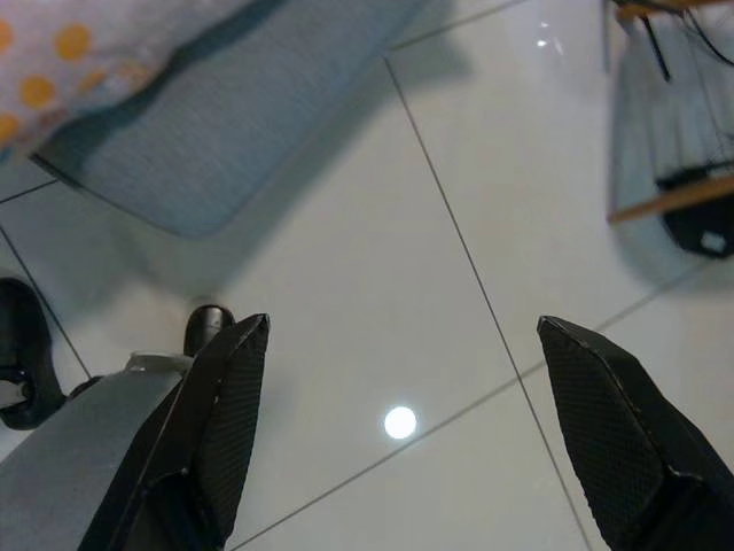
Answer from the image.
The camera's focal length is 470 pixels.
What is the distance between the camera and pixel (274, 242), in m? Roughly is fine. 0.65 m
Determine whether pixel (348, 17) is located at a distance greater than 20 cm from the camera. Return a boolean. True
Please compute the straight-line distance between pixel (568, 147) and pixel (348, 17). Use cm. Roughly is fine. 65 cm
